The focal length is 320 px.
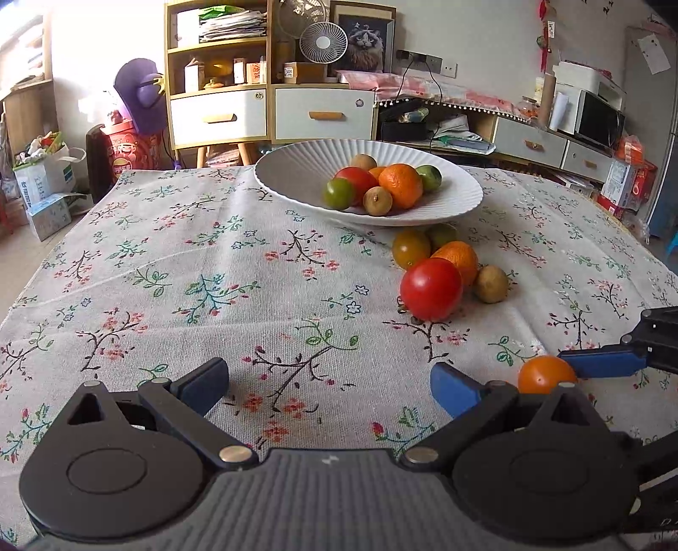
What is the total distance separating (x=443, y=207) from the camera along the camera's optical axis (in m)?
0.25

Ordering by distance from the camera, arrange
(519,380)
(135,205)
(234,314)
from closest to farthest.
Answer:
(519,380)
(234,314)
(135,205)

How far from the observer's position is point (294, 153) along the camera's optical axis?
315 mm

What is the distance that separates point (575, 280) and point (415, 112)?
40.28 inches

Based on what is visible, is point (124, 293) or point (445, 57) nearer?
point (124, 293)

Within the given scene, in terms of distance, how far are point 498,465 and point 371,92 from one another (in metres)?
1.19

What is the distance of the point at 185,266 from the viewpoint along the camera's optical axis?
0.21 meters

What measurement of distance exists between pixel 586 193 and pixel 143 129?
85.68 inches

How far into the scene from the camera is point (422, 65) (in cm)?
108.9

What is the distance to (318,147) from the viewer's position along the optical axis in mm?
333

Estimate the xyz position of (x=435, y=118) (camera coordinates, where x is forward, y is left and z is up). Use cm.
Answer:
(109.8, -43.2, 70.2)

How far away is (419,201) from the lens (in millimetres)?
279

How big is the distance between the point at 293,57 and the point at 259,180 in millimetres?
1129

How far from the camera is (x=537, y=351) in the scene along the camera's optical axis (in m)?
0.16

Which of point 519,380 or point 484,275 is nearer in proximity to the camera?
point 519,380

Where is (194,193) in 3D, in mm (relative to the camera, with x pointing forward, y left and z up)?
(314, 148, 106)

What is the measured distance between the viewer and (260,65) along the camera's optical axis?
93.3 centimetres

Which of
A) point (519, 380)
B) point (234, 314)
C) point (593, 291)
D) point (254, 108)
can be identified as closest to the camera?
point (519, 380)

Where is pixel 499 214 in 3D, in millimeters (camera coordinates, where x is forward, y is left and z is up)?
(313, -192, 86)

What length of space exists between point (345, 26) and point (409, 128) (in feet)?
1.81

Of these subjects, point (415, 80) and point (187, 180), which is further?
point (415, 80)

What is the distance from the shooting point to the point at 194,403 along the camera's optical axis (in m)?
0.11

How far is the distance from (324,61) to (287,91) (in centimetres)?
22.5
